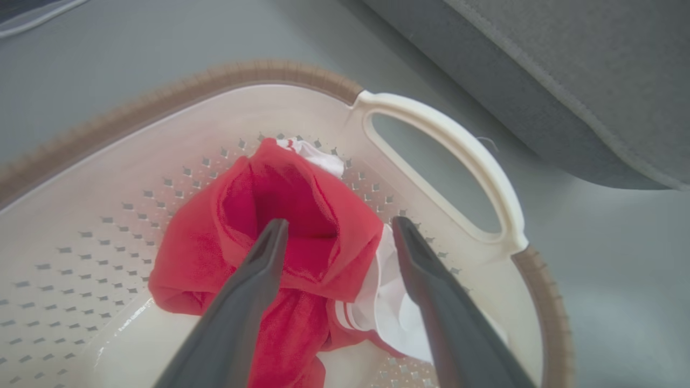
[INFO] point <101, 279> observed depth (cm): 19.9
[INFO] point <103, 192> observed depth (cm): 15.6
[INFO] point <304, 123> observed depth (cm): 16.1
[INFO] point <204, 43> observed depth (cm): 35.0
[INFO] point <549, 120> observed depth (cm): 23.4
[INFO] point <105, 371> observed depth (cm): 20.6
